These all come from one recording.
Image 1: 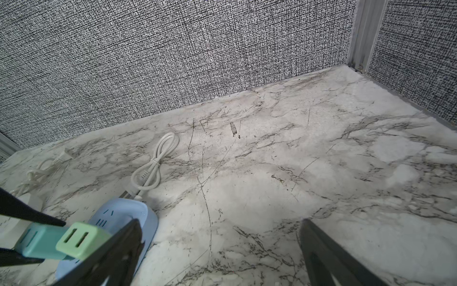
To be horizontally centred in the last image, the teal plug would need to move right.
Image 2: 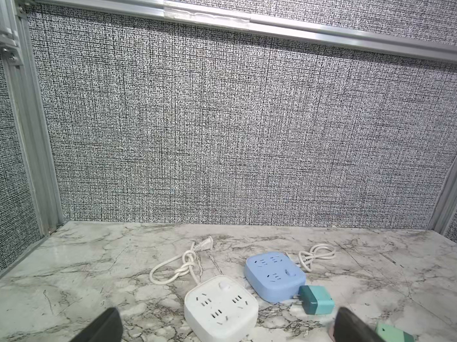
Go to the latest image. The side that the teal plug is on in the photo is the right.
